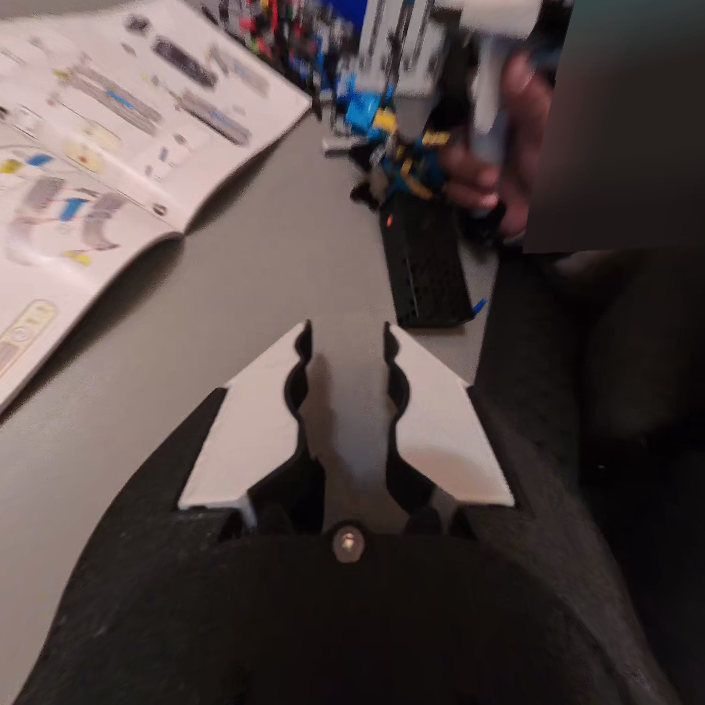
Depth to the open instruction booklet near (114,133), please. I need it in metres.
About 0.164 metres.
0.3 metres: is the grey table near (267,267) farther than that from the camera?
No.
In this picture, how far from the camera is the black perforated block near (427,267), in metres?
About 0.223 metres.
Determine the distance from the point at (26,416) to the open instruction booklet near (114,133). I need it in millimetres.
About 153 millimetres.
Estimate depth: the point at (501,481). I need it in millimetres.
About 66 millimetres.
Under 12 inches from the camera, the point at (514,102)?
Yes.
